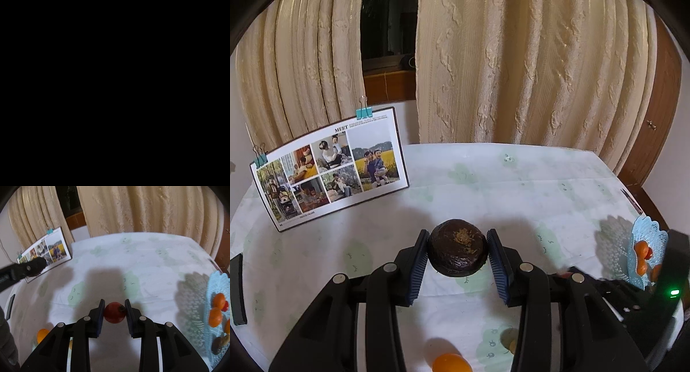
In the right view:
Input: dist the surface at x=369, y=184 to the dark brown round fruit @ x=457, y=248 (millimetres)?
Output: 232
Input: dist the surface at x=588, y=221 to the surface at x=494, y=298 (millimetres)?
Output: 234
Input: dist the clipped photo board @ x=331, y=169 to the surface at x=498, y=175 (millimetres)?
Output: 307
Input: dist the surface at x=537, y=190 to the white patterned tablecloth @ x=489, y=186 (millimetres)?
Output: 98
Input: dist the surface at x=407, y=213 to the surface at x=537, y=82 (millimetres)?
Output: 635
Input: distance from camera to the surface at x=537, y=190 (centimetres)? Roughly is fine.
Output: 32
